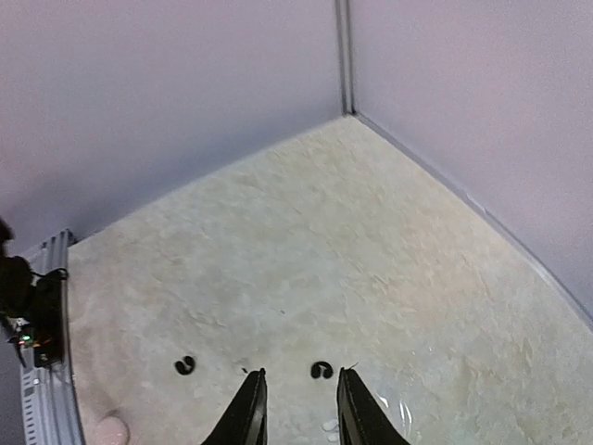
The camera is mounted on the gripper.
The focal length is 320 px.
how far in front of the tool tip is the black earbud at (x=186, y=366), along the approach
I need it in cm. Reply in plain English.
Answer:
The remaining forward travel before the fingers are even with the black earbud at (x=186, y=366) is 19.4 centimetres.
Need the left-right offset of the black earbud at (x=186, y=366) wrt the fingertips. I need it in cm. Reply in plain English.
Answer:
To line the gripper up with the black earbud at (x=186, y=366), it needs to move 14.7 centimetres left.
